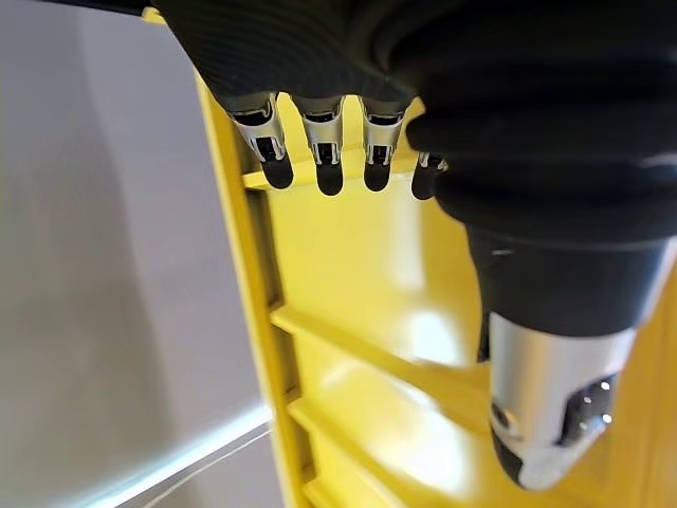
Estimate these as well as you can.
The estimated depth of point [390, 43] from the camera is 0.057 m.
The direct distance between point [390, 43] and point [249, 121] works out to 0.086 m.
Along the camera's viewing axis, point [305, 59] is 0.072 m out.
